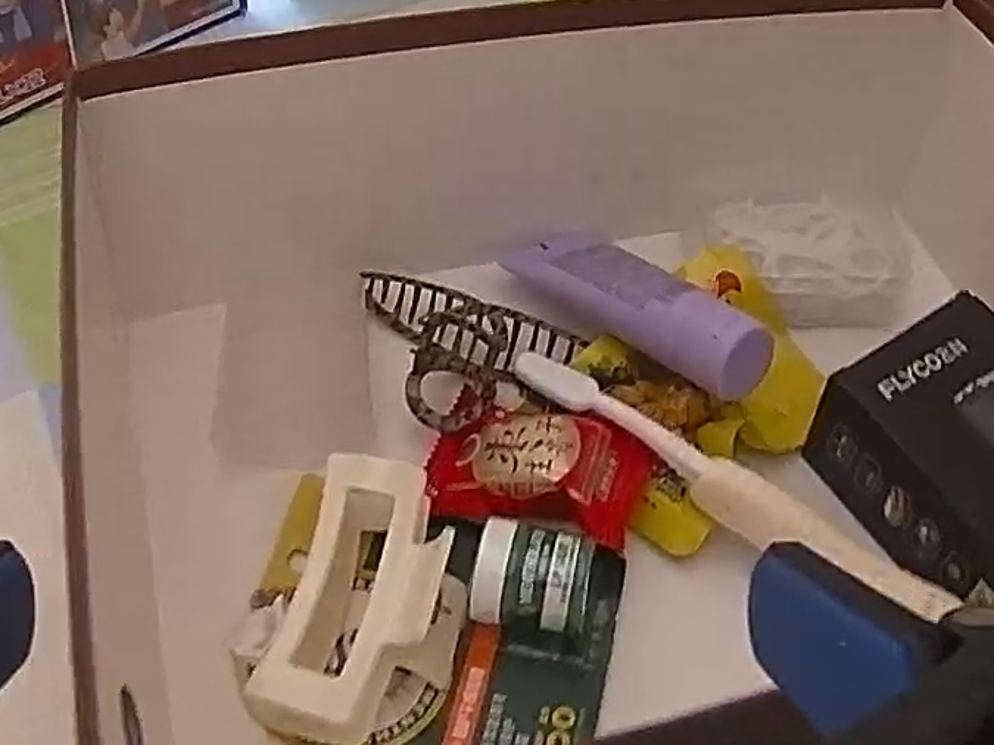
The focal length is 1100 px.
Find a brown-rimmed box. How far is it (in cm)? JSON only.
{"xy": [231, 180], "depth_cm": 38.2}
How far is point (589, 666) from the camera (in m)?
0.31
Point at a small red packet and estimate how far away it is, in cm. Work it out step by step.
Location: (542, 465)
Opposite edges: (432, 450), (642, 489)
Apparent size = √((642 - 432)² + (489 - 450)²) = 214 px
Physical size ≈ 7.0 cm
Depth = focal length · physical size / apparent size = 1100 · 7.0 / 214 = 36.0 cm
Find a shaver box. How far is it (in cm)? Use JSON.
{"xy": [950, 439], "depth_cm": 31.8}
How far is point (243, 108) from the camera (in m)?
0.36
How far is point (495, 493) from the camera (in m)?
0.34
